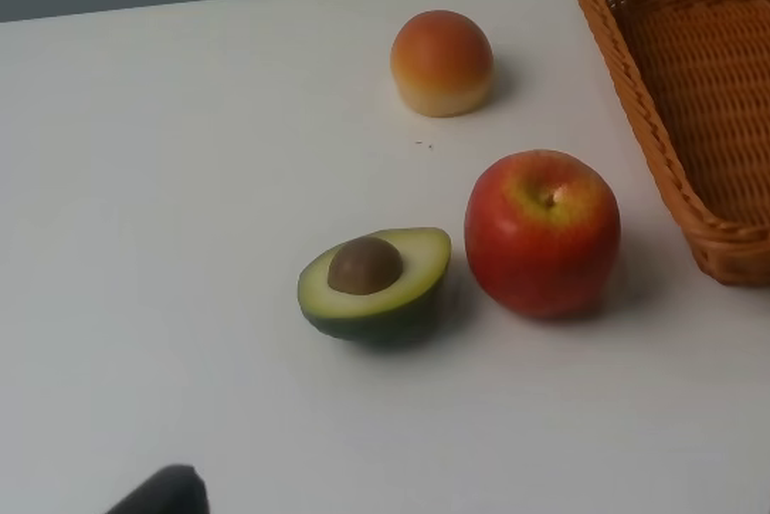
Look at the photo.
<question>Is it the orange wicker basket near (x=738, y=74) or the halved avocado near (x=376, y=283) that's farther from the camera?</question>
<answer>the orange wicker basket</answer>
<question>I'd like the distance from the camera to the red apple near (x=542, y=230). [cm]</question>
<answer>approximately 42.1 cm</answer>
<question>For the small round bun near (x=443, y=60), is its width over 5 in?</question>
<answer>no</answer>
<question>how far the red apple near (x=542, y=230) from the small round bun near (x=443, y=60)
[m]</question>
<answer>approximately 0.173 m</answer>
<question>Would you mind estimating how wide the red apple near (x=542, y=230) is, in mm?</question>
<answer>approximately 79 mm</answer>
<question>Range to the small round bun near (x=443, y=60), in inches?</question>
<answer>approximately 21.4 in</answer>
